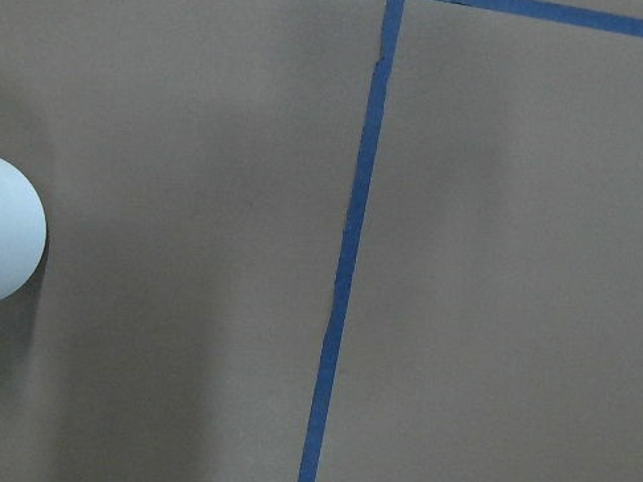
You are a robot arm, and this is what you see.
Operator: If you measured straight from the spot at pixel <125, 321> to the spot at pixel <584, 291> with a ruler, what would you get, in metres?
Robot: 0.266 m
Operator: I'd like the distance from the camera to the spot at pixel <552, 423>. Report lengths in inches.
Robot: 14.2 in
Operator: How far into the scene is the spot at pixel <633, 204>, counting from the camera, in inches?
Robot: 14.2 in
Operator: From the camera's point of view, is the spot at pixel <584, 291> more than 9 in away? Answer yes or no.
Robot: Yes
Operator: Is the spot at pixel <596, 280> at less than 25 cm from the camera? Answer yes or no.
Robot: No
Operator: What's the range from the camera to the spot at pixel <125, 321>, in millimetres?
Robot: 351 mm
